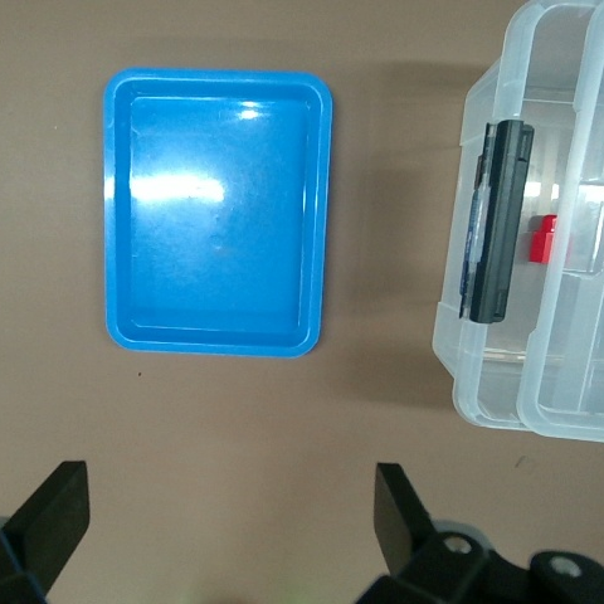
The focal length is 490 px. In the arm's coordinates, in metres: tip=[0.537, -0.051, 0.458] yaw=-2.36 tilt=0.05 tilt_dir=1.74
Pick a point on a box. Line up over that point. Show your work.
Box: at (459, 364)
Where the gripper would land: (264, 309)
Gap right in the picture ~ 0.192 m
Gap up in the picture ~ -0.037 m
Picture right, in the arm's axes = (cos(yaw), sin(yaw)) = (cos(-2.36), sin(-2.36)) = (-0.710, -0.704)
Picture up, in the arm's axes = (-sin(yaw), cos(yaw)) = (0.704, -0.710)
Move = gap right * picture right + gap up * picture up = 0.192 * (-0.710, -0.704) + (-0.037) * (0.704, -0.710) = (-0.162, -0.109) m
Goal = tip + move = (0.537, -0.051) + (-0.162, -0.109) = (0.375, -0.160) m
Distance to move = sqrt((-0.162)**2 + (-0.109)**2) = 0.195 m
Already lined up (within 0.02 m)? 0.195 >= 0.02, so no
